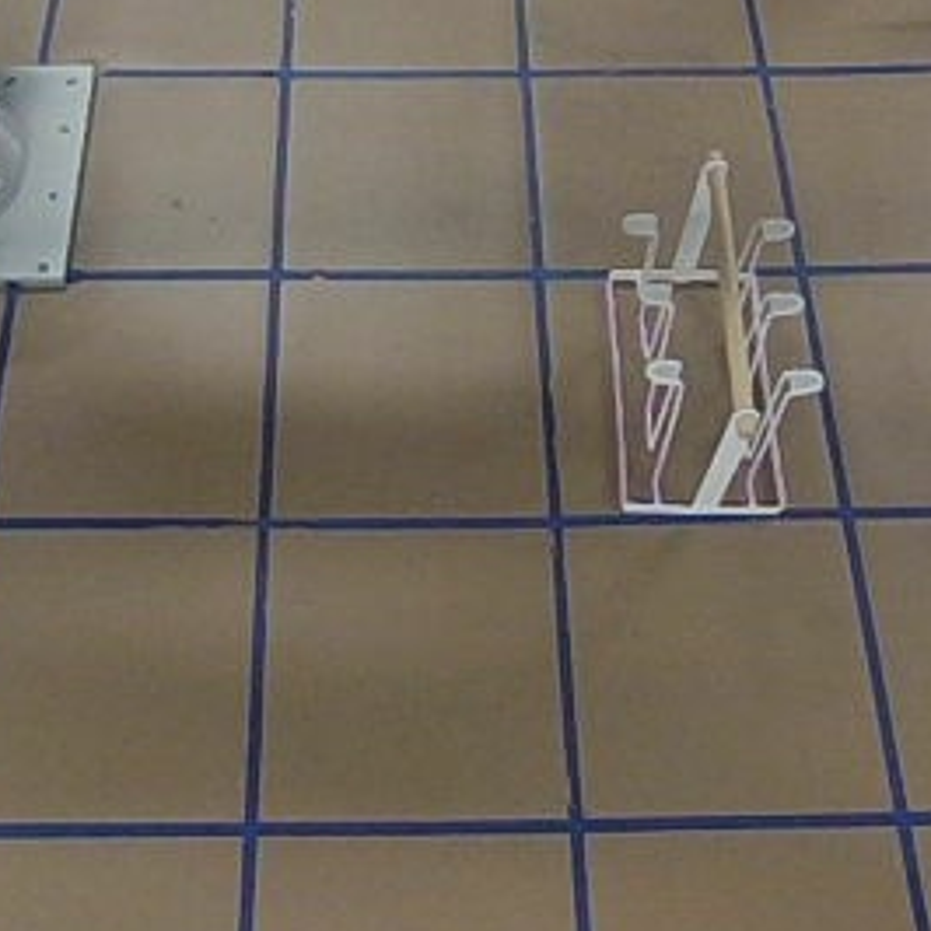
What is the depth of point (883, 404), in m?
1.113
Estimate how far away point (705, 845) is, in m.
0.936
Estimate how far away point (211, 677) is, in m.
1.001
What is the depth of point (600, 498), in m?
1.071
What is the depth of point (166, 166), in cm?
124.4
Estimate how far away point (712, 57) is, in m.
1.305
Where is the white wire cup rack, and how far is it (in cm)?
(705, 418), 110.5 cm
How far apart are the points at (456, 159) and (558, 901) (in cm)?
66.6
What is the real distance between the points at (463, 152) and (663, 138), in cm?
19.6
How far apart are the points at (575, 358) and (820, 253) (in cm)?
25.8
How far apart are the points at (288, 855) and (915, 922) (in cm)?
44.8
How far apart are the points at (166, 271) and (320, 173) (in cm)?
17.7
